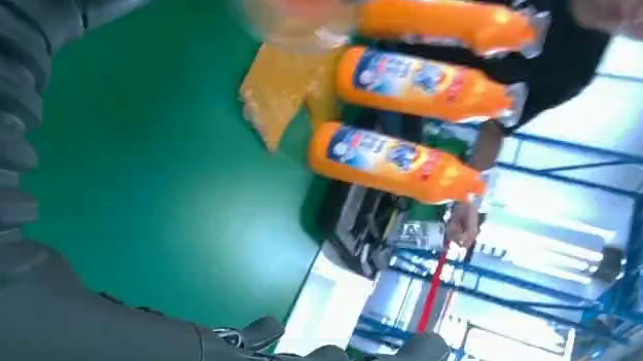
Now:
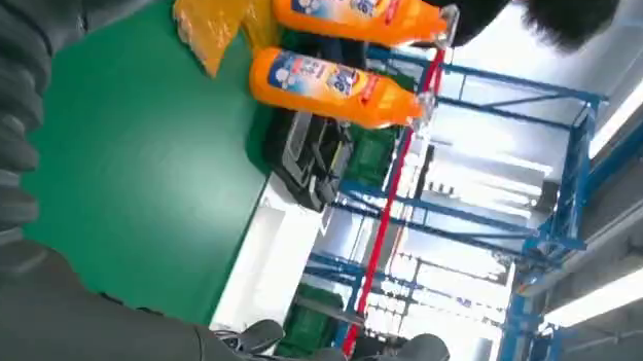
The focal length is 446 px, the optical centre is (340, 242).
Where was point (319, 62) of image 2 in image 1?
[379, 137]
